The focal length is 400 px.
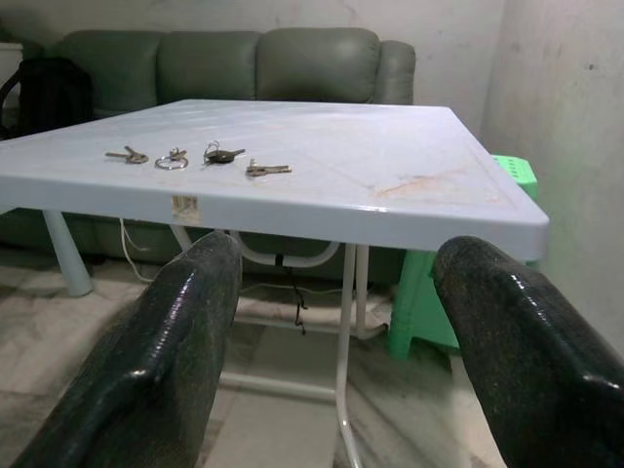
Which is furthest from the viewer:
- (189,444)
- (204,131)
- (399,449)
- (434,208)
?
(399,449)

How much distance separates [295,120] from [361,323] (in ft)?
1.702

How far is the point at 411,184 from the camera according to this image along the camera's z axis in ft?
1.496

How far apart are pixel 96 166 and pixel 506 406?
54.4cm

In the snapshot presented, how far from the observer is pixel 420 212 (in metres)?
0.383

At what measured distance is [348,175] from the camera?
1.585 feet

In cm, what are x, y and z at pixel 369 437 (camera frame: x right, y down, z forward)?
(13.4, 49.4, 93.8)

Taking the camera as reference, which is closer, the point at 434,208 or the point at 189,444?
the point at 189,444

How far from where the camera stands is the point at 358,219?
1.291 feet

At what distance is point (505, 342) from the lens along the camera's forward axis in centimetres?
7.0

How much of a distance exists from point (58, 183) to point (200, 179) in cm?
15.9

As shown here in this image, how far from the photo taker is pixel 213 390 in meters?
0.076

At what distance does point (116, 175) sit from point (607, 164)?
36.24 inches

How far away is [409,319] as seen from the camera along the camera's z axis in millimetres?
1097

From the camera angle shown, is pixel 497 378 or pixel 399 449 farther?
pixel 399 449

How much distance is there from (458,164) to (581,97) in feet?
2.138

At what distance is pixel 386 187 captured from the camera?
445 millimetres

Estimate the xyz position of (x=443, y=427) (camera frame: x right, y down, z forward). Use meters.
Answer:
(0.318, 0.482, 0.961)

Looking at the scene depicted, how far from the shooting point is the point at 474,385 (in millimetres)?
81

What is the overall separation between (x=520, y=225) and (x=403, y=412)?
2.581 ft

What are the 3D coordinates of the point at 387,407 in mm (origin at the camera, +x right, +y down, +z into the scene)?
(192, 457, 1016)

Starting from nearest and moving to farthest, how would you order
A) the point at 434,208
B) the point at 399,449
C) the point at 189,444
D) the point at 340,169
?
the point at 189,444
the point at 434,208
the point at 340,169
the point at 399,449

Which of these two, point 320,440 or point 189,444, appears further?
point 320,440
